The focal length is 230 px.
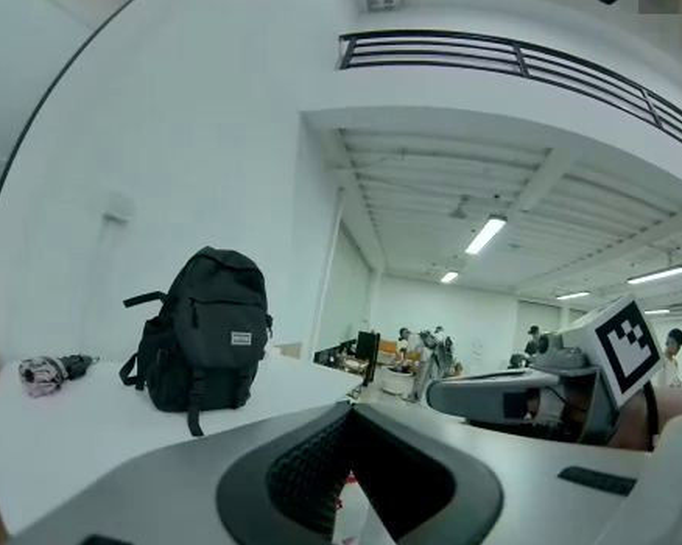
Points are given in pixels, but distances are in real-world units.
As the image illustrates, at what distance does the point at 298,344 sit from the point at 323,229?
1.143 meters

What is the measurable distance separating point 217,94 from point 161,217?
0.610m

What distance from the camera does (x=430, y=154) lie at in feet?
6.829

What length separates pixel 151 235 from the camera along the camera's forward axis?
72.4 centimetres

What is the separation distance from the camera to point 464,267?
14.543 feet

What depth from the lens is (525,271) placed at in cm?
409.3

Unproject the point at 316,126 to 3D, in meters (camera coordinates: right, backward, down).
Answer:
(-0.189, -1.691, -1.133)

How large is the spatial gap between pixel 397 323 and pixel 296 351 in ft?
9.951

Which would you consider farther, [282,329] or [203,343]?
[282,329]

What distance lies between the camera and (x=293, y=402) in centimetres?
62.8

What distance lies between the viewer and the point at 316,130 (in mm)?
1724

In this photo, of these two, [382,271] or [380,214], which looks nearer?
[380,214]

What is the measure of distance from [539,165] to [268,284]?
2.533 m

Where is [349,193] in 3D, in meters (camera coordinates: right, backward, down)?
(0.104, -2.887, -0.986)

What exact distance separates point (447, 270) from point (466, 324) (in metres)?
1.232

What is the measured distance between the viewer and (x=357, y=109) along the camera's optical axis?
4.823 ft

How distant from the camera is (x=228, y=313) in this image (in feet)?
1.756

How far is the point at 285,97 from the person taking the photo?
135.2 centimetres

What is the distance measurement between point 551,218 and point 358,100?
2697 mm

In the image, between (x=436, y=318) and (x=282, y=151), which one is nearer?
(x=282, y=151)

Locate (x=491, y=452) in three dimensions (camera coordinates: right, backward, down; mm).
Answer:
(49, -55, 57)

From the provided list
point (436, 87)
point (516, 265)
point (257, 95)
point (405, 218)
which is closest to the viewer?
point (257, 95)

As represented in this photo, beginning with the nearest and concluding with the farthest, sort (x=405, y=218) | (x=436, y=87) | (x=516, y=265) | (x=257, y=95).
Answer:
1. (x=257, y=95)
2. (x=436, y=87)
3. (x=405, y=218)
4. (x=516, y=265)
